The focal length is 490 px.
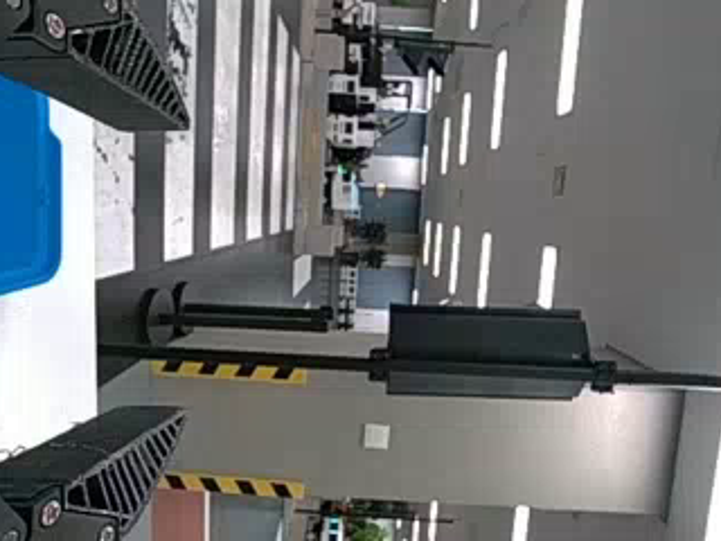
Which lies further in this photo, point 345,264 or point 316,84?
point 345,264

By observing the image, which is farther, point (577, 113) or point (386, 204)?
point (386, 204)

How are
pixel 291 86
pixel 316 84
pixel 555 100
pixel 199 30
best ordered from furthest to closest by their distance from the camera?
pixel 316 84 → pixel 291 86 → pixel 555 100 → pixel 199 30

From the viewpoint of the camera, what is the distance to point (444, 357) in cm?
168.6

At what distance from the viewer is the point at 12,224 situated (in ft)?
1.274

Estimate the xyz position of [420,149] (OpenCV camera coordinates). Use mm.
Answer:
(1368, -2764, 11139)

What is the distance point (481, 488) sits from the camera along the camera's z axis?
2.514 m

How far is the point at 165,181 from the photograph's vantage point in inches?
99.81

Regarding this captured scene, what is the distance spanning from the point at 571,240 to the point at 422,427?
7.584ft

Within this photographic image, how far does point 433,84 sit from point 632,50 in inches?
320.65

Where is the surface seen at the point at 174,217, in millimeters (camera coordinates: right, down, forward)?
(-1017, -291, 2673)

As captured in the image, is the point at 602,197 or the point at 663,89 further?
the point at 602,197

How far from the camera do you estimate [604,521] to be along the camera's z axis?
9.910 feet

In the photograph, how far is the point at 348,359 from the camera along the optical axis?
1.672 meters

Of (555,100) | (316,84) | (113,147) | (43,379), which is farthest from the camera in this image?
(316,84)

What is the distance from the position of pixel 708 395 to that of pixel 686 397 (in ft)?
0.539

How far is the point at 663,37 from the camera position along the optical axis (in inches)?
110.44

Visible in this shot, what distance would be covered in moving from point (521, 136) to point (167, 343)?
441.3 centimetres

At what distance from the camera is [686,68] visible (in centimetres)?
257.6

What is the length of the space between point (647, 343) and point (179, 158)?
112.07 inches

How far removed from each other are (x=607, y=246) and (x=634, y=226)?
1.163ft

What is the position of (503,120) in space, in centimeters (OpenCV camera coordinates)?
(185.1, -194.1, 626.3)

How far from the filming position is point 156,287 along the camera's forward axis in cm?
250.0
